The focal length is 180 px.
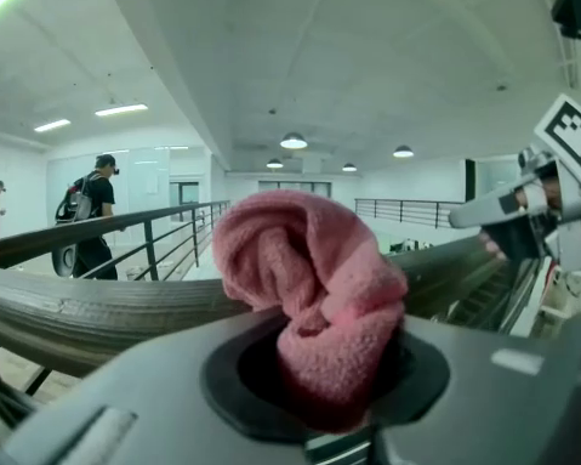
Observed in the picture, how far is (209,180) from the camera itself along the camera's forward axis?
404.9 cm

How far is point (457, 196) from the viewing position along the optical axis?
369.8 centimetres

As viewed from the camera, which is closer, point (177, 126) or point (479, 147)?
point (479, 147)

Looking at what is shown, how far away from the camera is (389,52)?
1953mm

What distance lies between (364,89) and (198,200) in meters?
6.860

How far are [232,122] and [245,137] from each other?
3.701 ft

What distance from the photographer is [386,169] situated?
6.271 metres

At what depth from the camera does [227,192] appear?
7037 mm

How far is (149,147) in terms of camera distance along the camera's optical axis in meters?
3.685

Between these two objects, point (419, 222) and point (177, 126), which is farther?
point (419, 222)

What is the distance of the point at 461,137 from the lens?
118.69 inches

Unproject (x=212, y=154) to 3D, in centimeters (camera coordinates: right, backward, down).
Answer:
(-197.4, -417.7, -188.5)

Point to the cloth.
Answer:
[315, 288]

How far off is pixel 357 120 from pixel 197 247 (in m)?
5.333

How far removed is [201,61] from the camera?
1.433 metres

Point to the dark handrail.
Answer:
(85, 319)

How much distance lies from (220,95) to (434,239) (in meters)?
6.494

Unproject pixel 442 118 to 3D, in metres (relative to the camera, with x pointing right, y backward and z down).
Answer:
(4.046, -3.318, -3.046)

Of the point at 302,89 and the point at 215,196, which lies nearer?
the point at 302,89
